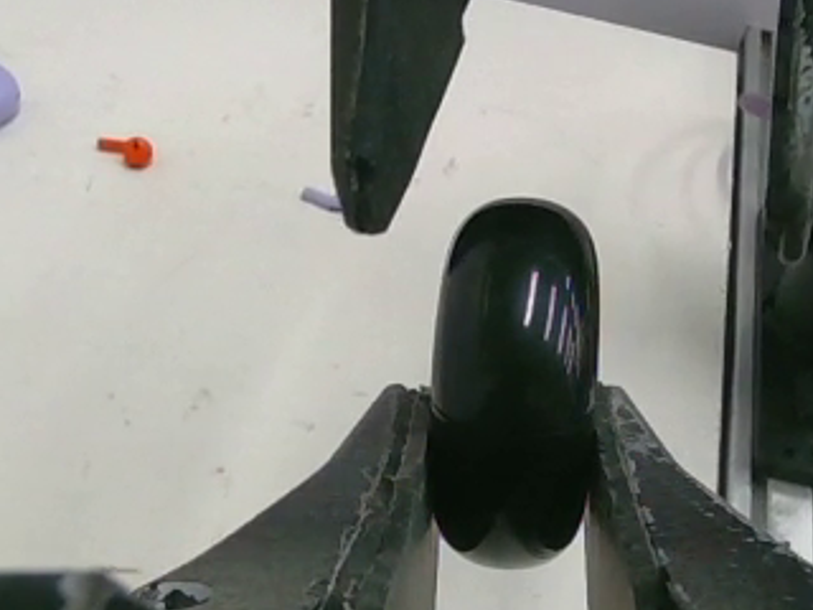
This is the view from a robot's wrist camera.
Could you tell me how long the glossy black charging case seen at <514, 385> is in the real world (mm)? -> 49 mm.
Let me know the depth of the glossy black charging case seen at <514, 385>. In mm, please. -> 116 mm.
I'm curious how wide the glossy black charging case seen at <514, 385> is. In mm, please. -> 20 mm.
